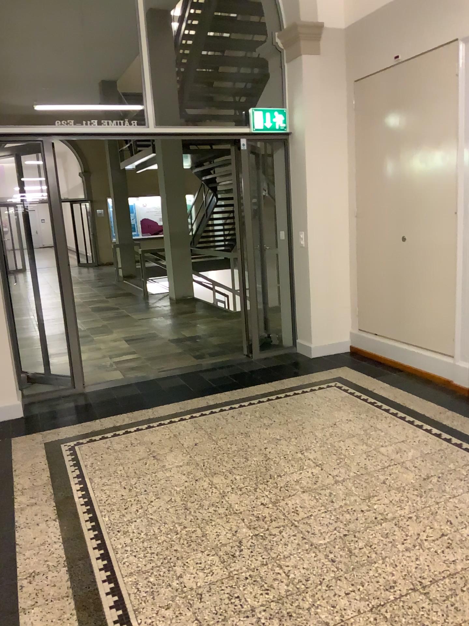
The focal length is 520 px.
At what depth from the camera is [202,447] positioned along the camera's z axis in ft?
10.7

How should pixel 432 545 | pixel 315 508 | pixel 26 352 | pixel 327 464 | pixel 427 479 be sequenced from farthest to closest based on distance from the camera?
1. pixel 26 352
2. pixel 327 464
3. pixel 427 479
4. pixel 315 508
5. pixel 432 545

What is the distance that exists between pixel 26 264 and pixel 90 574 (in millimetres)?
2771

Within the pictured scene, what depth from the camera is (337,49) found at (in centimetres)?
466

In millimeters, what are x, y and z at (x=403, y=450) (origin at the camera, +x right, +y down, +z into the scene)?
(999, 847, 3051)

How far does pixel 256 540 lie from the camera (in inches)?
90.8

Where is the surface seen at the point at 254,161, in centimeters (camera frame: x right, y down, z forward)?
(19, -136, 488)

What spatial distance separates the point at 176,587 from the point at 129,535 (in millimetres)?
420

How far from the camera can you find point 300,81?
468 centimetres

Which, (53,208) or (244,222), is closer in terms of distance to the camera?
(53,208)

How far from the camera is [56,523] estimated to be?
2.53 metres

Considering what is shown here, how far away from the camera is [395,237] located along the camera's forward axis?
14.5 feet

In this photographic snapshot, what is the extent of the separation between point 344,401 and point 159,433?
1398mm

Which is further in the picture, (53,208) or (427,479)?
(53,208)

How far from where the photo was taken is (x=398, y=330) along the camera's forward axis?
4527mm

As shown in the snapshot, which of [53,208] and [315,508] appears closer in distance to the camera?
[315,508]

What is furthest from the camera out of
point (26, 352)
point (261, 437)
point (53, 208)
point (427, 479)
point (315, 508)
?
point (26, 352)

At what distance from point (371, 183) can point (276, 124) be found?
1.03 metres

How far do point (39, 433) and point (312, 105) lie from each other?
3.56 meters

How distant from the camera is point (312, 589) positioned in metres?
2.01

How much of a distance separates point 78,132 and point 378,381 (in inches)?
124

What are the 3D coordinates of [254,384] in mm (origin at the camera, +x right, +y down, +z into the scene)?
(172, 649, 4324)

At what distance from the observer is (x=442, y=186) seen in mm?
3873
